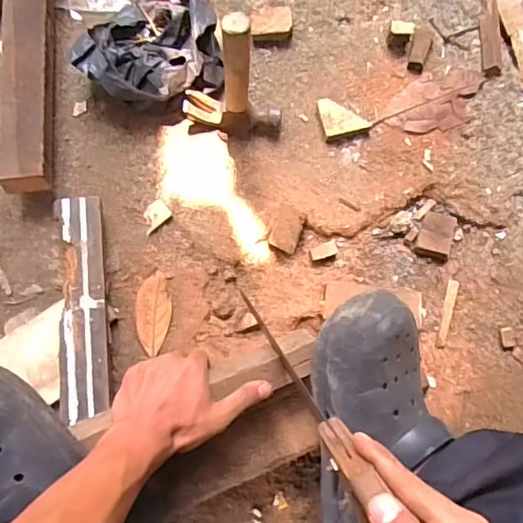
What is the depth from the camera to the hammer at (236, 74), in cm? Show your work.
Edge pixels: (233, 12), (233, 135)
True span across the line of sight ≈ 14.3 cm
Span in the image = 135 - 12 = 123 px
Focal length ≈ 540 px
Distance from the camera = focal length × true span / span in the image = 540 × 14.3 / 123 = 62.8 cm
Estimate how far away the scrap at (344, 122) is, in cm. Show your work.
Edge pixels: (319, 123), (371, 123)
True span across the line of sight ≈ 7.1 cm
Span in the image = 371 - 319 = 52 px
Distance from the camera = focal length × true span / span in the image = 540 × 7.1 / 52 = 73.7 cm
